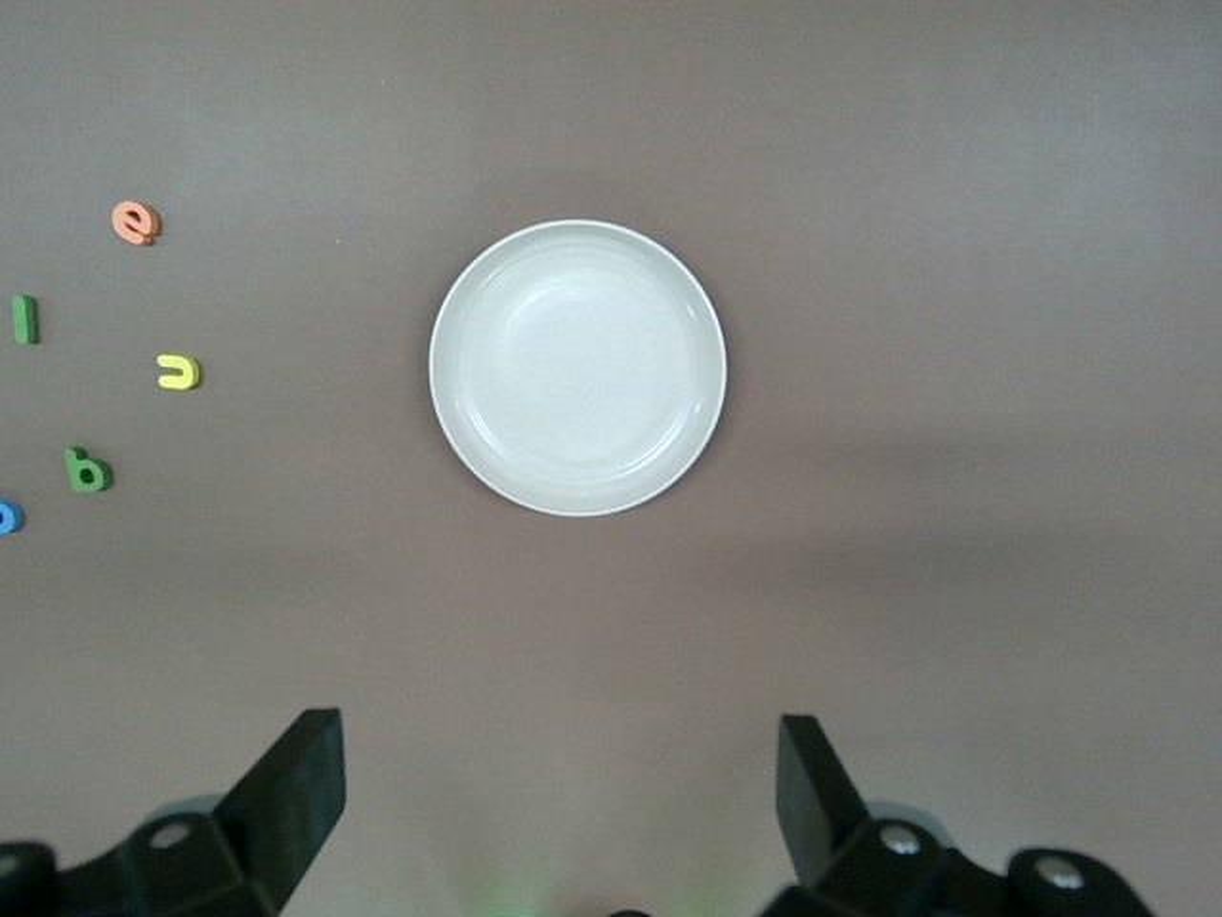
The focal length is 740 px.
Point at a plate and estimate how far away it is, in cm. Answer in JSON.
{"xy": [579, 348], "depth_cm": 50.7}
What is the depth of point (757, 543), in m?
0.55
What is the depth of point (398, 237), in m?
0.49
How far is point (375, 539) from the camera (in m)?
0.55
